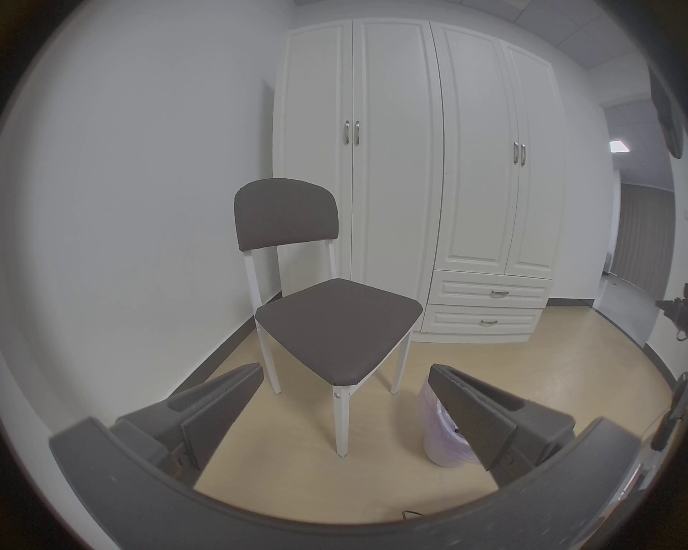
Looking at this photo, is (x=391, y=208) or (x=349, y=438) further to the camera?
(x=391, y=208)

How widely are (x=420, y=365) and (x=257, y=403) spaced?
0.768m

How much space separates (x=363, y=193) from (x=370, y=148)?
0.204 m

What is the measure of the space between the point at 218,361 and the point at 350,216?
38.02 inches

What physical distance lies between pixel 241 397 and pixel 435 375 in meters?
0.096

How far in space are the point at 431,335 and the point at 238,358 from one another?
1.069 metres

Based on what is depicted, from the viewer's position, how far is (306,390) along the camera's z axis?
2.330 ft

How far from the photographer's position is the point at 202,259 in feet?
2.313

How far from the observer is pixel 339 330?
0.420 metres

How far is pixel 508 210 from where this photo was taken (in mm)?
661

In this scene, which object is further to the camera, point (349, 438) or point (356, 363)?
point (349, 438)

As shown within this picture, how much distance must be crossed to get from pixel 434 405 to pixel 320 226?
26.19 inches

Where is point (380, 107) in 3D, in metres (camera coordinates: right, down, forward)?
(0.161, -0.735, 0.624)

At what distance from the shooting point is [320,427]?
0.554 m

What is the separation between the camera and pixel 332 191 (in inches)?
31.44

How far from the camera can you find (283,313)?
485 millimetres

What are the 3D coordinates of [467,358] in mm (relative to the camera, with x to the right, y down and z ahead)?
(670, 445, 835)

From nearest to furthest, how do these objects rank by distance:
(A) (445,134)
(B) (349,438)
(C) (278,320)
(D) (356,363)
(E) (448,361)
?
(D) (356,363) → (C) (278,320) → (B) (349,438) → (A) (445,134) → (E) (448,361)

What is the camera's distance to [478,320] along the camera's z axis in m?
0.873

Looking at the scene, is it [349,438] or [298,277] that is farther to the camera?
[298,277]

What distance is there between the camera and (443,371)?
0.078 meters

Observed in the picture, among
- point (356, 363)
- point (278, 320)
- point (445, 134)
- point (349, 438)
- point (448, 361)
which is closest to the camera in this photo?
point (356, 363)

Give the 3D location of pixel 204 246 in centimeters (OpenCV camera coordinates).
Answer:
(-62.1, -13.5, 70.4)
